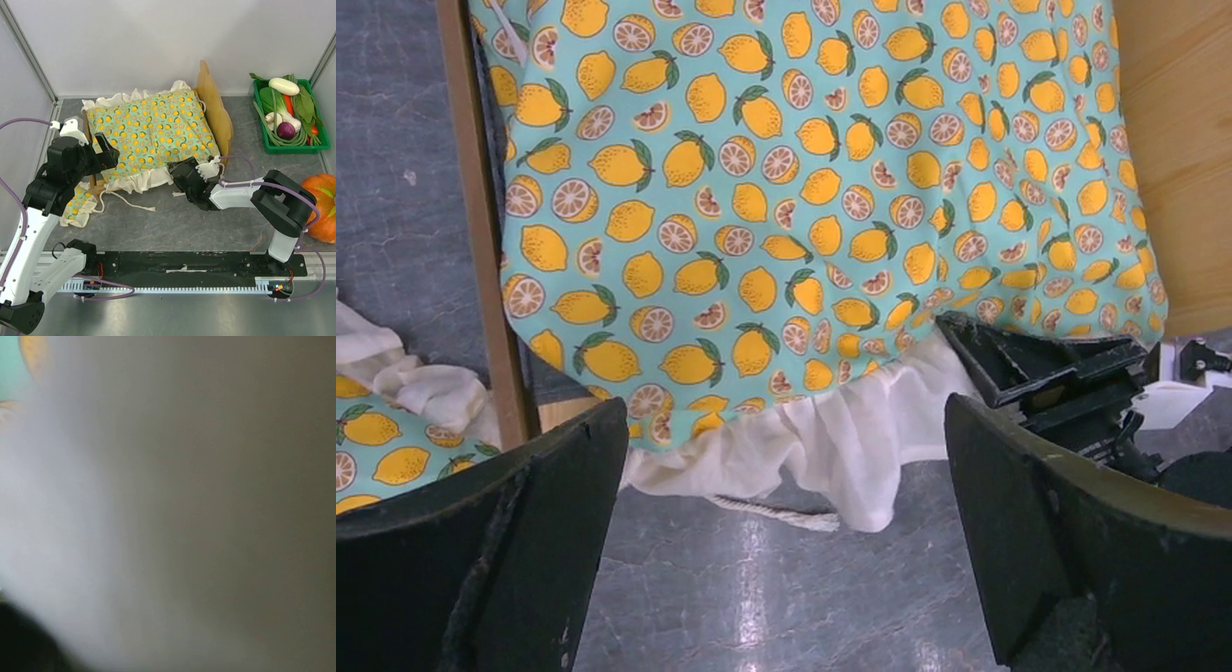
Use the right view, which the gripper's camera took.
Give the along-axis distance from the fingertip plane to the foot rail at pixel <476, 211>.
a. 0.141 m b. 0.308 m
a
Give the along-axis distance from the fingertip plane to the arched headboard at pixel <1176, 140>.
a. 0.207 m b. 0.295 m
b
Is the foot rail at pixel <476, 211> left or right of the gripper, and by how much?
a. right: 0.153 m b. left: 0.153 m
b
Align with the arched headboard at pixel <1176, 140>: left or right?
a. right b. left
a
